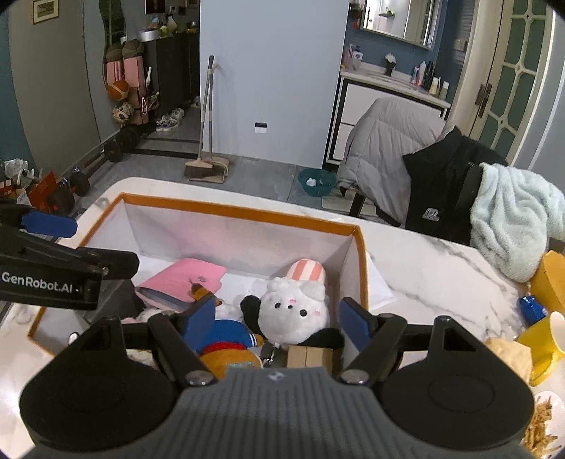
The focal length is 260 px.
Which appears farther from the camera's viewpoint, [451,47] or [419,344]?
[451,47]

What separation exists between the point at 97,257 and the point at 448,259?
50.9 cm

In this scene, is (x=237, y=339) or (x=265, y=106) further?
(x=265, y=106)

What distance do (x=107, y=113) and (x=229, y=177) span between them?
153.5 centimetres

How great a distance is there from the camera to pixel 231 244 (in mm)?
320

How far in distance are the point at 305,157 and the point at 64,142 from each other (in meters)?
2.02

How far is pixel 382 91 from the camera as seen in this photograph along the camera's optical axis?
55.94 inches

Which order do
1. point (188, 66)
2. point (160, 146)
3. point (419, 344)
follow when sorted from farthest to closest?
point (188, 66), point (160, 146), point (419, 344)

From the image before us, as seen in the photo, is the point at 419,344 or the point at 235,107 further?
the point at 235,107

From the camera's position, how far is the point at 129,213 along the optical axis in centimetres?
30.6

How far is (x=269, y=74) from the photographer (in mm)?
1432

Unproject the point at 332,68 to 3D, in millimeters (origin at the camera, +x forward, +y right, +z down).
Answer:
(1348, 316, -1033)

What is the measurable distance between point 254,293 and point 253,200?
0.666ft

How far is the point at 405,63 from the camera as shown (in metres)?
1.59

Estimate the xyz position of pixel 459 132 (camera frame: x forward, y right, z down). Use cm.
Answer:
(58.5, 51.5, -30.6)

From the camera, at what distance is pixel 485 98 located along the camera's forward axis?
109.3cm

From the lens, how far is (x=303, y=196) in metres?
1.73

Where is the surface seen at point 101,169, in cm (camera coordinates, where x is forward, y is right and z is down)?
(184.5, -152.9, -59.8)

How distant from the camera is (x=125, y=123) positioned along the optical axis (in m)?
2.17

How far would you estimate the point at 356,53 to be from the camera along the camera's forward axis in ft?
5.17

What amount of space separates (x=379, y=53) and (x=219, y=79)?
48.92 inches

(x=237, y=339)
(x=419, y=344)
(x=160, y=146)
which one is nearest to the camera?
(x=419, y=344)

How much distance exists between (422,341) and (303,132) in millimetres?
1803
